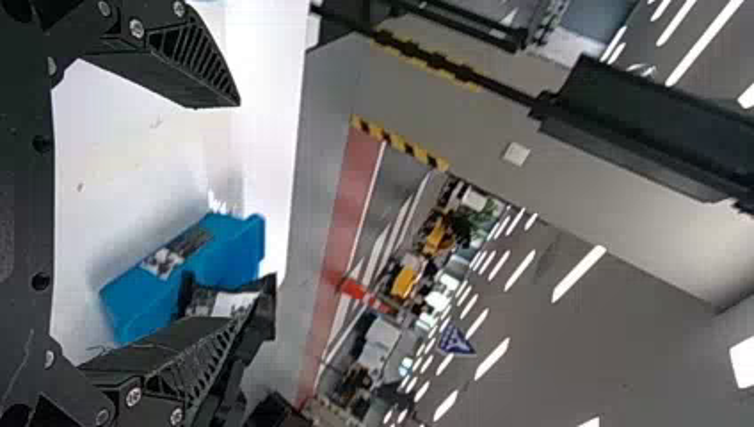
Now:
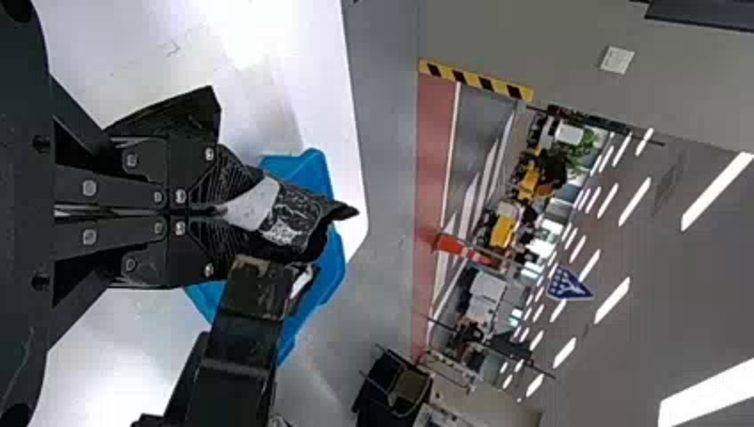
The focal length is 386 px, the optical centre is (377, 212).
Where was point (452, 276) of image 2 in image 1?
[350, 320]
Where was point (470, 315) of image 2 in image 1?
[362, 361]
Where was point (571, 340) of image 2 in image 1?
[453, 394]
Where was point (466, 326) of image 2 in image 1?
[357, 372]
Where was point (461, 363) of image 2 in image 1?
[346, 410]
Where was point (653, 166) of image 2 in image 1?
[537, 241]
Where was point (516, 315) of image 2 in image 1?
[406, 365]
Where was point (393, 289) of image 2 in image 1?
[291, 328]
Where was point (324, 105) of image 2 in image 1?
[269, 171]
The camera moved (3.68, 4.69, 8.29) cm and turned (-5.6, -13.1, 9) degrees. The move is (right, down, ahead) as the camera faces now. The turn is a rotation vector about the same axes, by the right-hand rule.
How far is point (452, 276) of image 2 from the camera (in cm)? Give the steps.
Match in image 1: (350, 320)
Lens distortion: small
Corrected for the turn = (350, 320) rotated by (5.6, 13.1, -9) degrees = (452, 277)
Parallax in y = 277 − 276 = 1 px, too small to triangulate
Estimated depth ≈ 702.7 cm
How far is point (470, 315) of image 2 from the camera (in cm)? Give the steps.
Match in image 1: (362, 361)
Lens distortion: small
Corrected for the turn = (362, 361) rotated by (5.6, 13.1, -9) degrees = (471, 316)
Parallax in x = 471 − 470 = 1 px, too small to triangulate
Estimated depth ≈ 784.9 cm
